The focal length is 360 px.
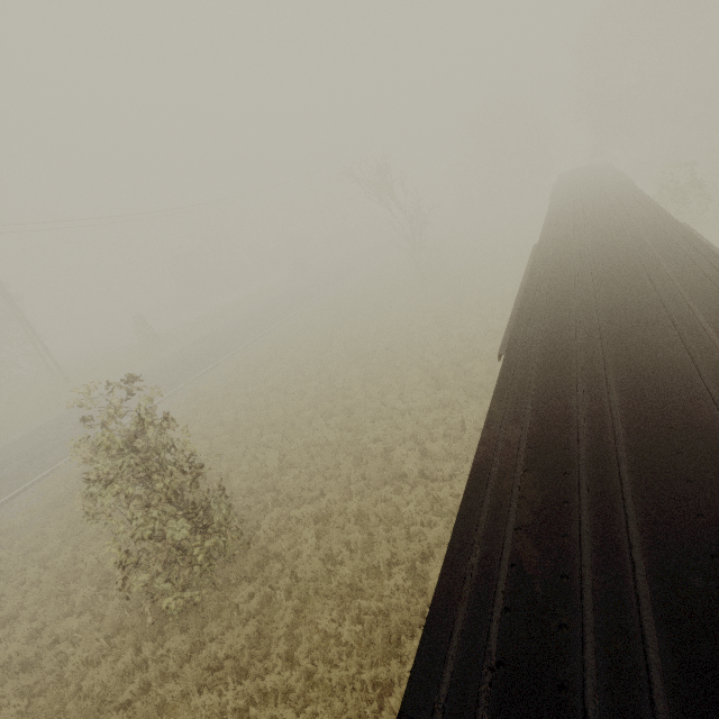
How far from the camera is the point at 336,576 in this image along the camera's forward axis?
870 centimetres

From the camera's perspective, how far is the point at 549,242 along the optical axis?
36.0ft

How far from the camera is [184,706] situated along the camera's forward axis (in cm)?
733

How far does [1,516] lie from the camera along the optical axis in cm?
1453

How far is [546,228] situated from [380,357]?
30.9 ft

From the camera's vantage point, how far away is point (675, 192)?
20.1 meters

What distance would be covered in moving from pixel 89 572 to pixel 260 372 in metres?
11.7

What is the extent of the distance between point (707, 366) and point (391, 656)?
24.4ft

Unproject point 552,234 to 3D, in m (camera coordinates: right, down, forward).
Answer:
(6.30, -4.09, 11.75)

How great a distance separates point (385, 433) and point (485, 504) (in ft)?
33.6

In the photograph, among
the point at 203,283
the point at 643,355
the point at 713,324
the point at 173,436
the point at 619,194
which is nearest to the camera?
the point at 643,355

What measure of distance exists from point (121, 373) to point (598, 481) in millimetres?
32223

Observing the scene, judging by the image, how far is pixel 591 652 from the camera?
209cm

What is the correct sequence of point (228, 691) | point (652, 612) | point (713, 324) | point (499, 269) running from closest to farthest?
point (652, 612)
point (713, 324)
point (228, 691)
point (499, 269)

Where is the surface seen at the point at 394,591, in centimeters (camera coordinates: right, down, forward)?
(79, 515, 798)

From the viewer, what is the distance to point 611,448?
334cm

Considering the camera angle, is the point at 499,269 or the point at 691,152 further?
the point at 691,152

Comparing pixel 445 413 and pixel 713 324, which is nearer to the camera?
pixel 713 324

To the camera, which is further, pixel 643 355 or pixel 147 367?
pixel 147 367

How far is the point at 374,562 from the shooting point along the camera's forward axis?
8688mm

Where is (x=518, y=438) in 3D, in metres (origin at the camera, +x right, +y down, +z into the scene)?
(1.74, 0.87, 3.94)

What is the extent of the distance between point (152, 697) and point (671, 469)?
10.4 metres

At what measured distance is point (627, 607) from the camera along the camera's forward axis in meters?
2.24
